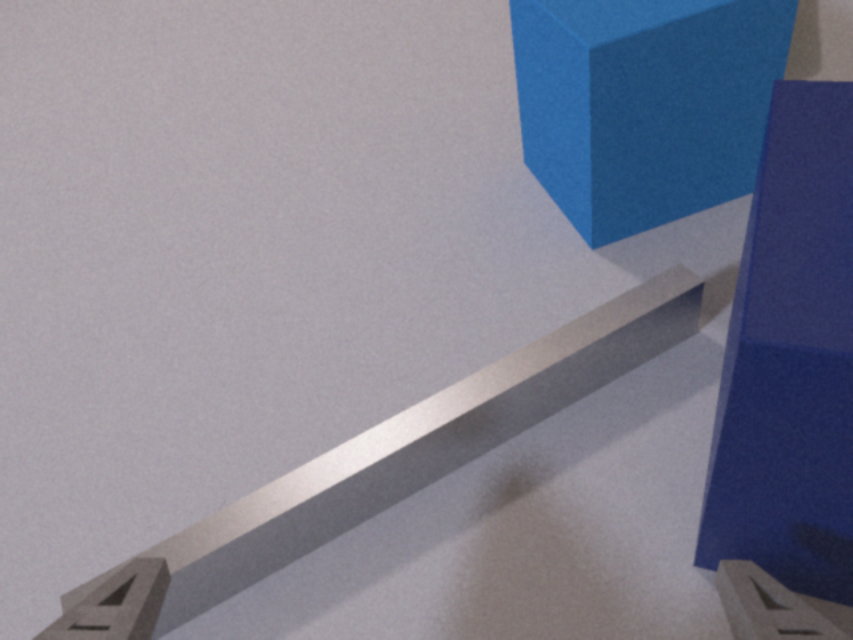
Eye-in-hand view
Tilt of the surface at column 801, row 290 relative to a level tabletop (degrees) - 0 deg
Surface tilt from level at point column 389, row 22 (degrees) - 0 deg
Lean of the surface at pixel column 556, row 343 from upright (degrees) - 90 deg
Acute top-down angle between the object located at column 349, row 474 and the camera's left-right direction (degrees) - 28 deg
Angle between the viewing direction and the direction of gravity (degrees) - 44 deg
